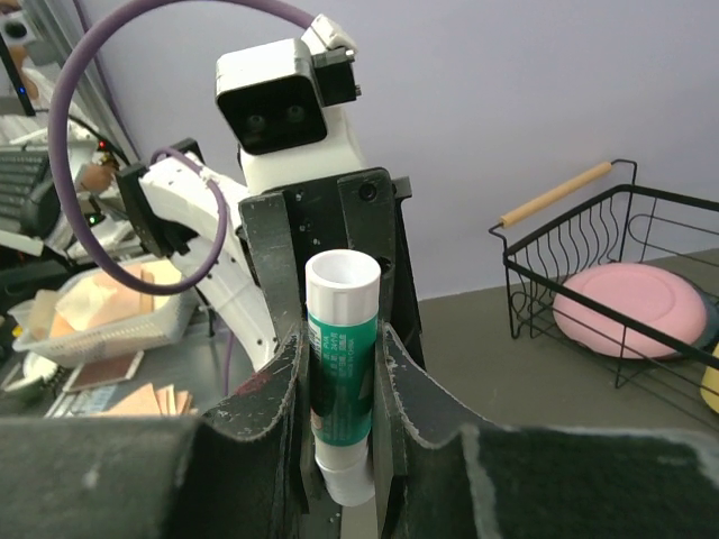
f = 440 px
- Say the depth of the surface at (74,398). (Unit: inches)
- 33.0in
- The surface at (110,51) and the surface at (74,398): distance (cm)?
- 62.9cm
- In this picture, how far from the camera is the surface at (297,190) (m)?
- 0.200m
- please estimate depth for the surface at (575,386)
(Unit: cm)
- 60.3cm
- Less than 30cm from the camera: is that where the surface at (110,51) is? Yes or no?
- No
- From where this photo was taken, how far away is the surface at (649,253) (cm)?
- 76.9cm
